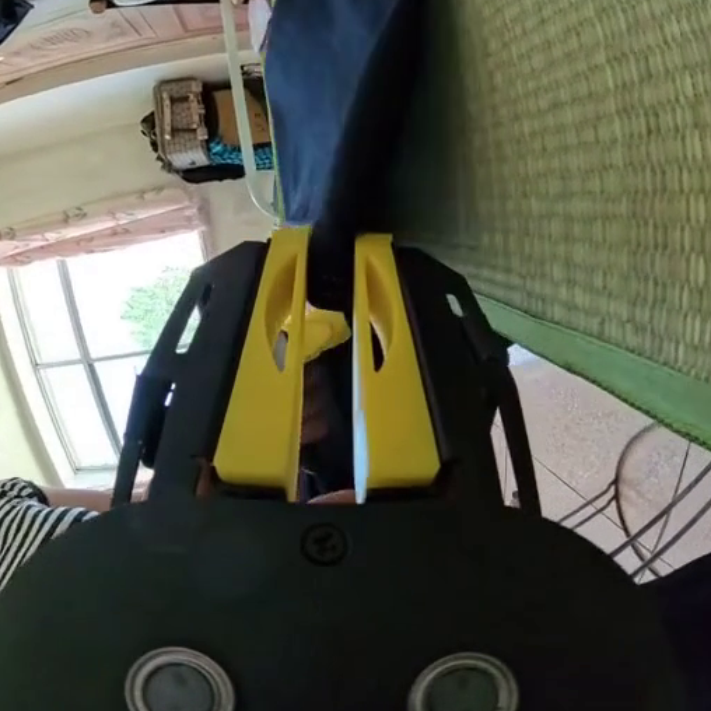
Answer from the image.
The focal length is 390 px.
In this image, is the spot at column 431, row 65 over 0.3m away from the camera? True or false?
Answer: False.
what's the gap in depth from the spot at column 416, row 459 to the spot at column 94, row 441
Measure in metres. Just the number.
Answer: 4.44
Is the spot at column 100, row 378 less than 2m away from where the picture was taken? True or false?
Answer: False.
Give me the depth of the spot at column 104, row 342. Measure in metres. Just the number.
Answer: 3.98
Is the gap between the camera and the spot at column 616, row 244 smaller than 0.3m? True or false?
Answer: True.
